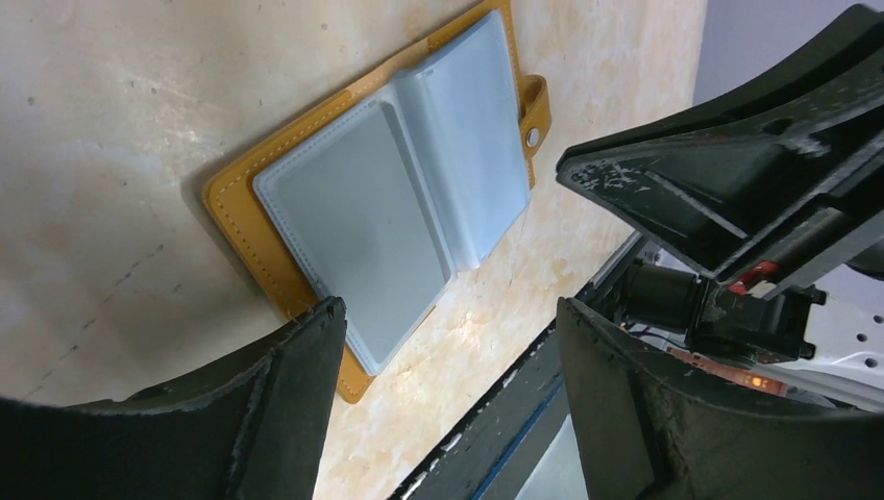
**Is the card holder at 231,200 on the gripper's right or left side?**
left

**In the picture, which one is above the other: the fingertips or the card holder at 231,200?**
the card holder at 231,200

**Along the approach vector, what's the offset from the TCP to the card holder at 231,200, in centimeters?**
0.7

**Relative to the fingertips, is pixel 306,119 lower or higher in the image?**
higher

